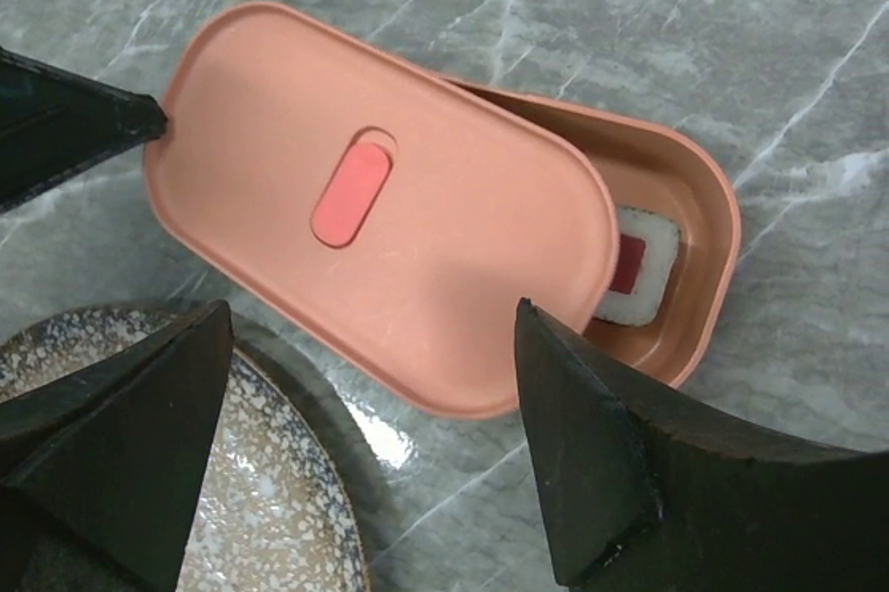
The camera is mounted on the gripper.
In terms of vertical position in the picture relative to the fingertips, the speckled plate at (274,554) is further down.
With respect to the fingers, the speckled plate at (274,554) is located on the left.
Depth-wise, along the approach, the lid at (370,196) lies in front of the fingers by 3 inches.
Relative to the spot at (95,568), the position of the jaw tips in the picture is higher.
